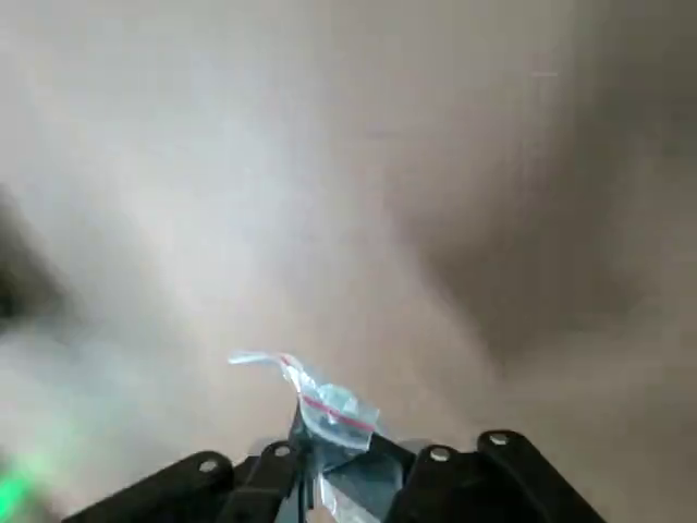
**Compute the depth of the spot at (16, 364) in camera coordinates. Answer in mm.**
Around 413 mm.

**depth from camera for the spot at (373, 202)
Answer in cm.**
Approximately 20.8 cm.

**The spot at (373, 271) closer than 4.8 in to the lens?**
no

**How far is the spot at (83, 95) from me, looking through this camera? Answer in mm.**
About 220 mm from the camera.

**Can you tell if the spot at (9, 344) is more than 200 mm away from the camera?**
yes

